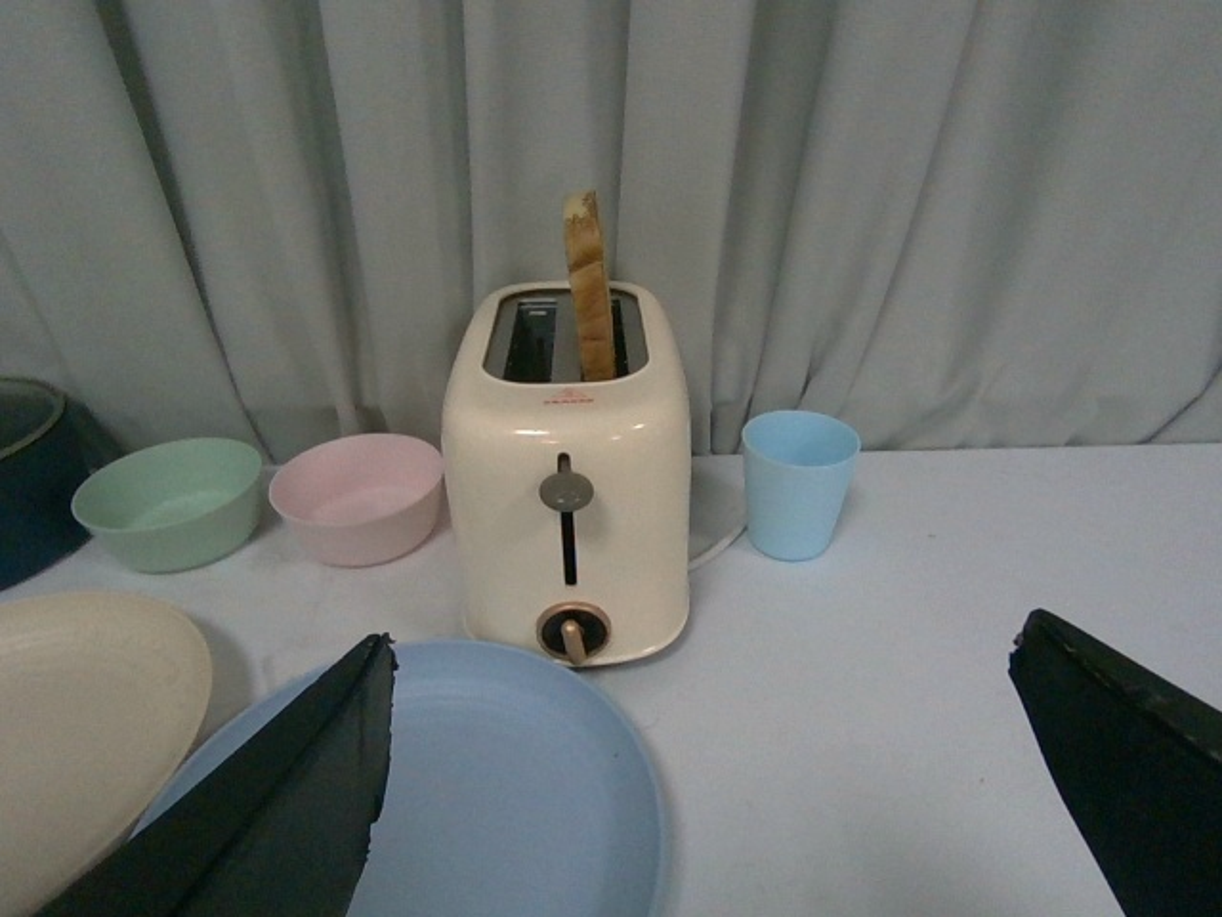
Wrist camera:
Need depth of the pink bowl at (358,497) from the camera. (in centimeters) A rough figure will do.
58
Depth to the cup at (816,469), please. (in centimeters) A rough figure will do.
47
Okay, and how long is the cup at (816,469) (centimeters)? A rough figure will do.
10
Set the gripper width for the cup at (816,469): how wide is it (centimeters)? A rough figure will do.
7
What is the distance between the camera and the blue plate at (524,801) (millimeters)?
362
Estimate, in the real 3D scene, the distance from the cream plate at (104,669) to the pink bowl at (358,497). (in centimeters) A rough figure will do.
20
